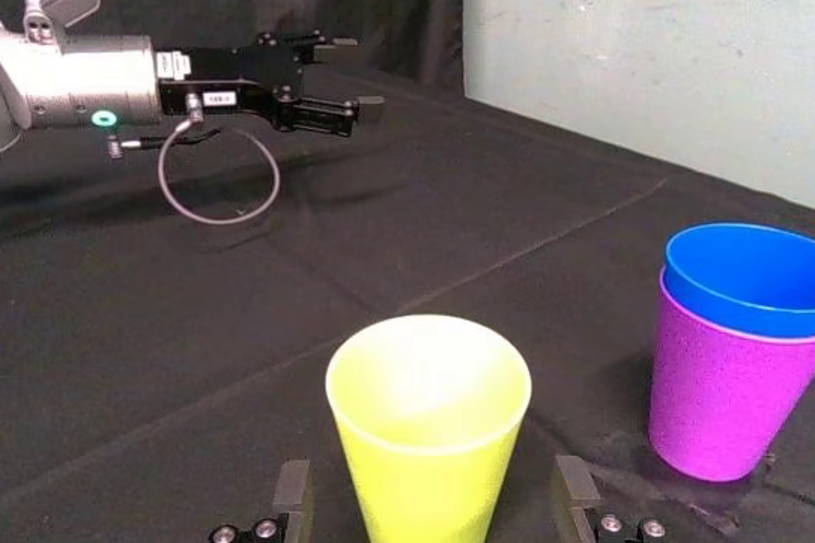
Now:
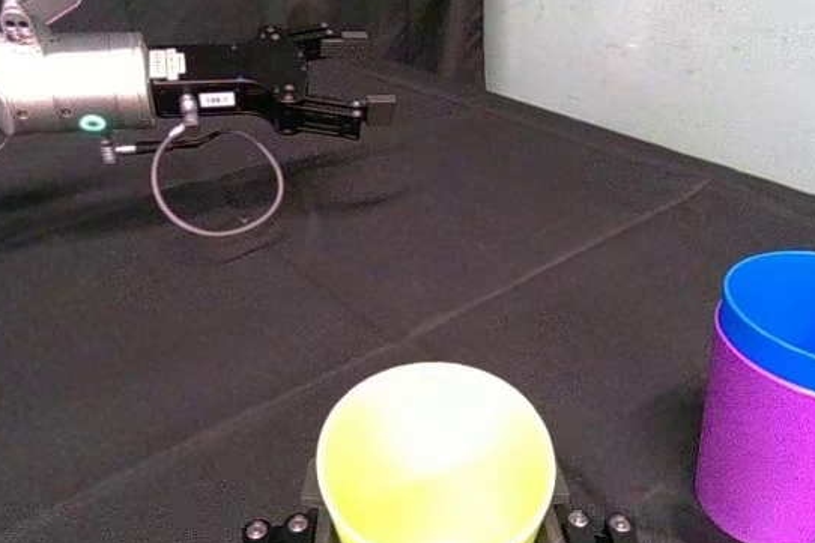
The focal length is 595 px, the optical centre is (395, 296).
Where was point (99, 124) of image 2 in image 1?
[110, 119]
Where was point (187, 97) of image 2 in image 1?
[192, 95]
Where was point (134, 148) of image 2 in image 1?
[139, 143]
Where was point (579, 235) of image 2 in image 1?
[551, 226]
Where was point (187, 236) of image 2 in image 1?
[188, 226]
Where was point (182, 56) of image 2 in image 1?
[187, 58]
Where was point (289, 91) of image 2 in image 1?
[286, 91]
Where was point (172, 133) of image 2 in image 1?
[178, 128]
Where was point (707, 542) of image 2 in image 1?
[657, 474]
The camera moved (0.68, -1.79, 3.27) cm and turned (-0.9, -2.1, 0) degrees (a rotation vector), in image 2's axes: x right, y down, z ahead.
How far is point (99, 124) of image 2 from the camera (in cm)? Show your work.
Match in image 1: (110, 119)
Lens distortion: small
Without the rotation = (110, 119) rotated by (0.9, 2.1, 0) degrees = (135, 112)
Parallax in x = 135 - 99 = 36 px
Pixels from centre = 135 - 395 = -260 px
Depth = (focal length · move right - pixels from centre · move ahead) / parallax = (595 · 0.68 - (-260) · 3.27) / 36 = (404.6 - (-850.2)) / 36 = 1254.8 / 36 = 34.9 cm
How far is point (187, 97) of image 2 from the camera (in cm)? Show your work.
Match in image 1: (192, 95)
Lens distortion: small
Without the rotation = (192, 95) rotated by (0.9, 2.1, 0) degrees = (215, 87)
Parallax in x = 215 - 187 = 28 px
Pixels from centre = 215 - 395 = -180 px
Depth = (focal length · move right - pixels from centre · move ahead) / parallax = (595 · 0.68 - (-180) · 3.27) / 28 = (404.6 - (-588.6)) / 28 = 993.2 / 28 = 35.5 cm
